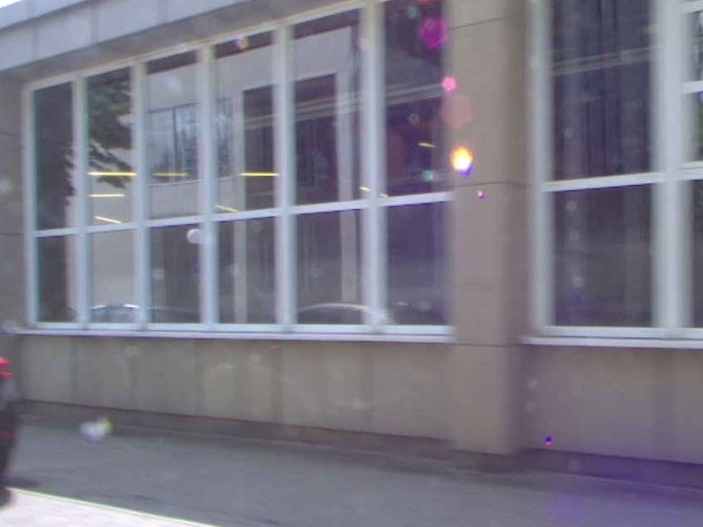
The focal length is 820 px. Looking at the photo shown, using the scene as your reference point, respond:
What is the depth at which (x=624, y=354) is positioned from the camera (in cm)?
598

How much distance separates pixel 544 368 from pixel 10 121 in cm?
827

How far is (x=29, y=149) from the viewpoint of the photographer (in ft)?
38.9

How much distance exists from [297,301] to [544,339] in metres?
2.91

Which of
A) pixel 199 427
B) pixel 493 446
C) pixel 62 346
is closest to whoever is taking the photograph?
pixel 493 446

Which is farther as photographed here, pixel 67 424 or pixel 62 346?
pixel 62 346

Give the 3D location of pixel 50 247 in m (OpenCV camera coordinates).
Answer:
(-3.98, -0.19, 12.11)

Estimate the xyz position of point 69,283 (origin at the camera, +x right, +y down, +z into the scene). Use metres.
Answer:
(-3.67, 0.28, 11.89)

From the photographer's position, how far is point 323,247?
837 cm

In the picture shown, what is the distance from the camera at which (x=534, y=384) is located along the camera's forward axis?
6475 millimetres

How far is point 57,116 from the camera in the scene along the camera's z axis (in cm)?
1240

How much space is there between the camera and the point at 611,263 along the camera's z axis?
7169mm

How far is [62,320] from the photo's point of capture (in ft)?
37.2

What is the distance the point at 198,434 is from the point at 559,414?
14.1 ft

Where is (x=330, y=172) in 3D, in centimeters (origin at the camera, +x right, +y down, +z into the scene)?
(-56, -287, 2765)

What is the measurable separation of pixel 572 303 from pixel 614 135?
55.2 feet

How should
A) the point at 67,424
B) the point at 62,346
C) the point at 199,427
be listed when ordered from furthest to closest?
the point at 62,346
the point at 67,424
the point at 199,427

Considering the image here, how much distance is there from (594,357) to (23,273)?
8270mm

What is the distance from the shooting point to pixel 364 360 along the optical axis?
7739mm

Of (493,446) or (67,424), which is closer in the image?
(493,446)

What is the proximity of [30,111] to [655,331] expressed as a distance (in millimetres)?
9016

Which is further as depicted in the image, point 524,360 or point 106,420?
point 106,420

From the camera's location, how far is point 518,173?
6.44 m
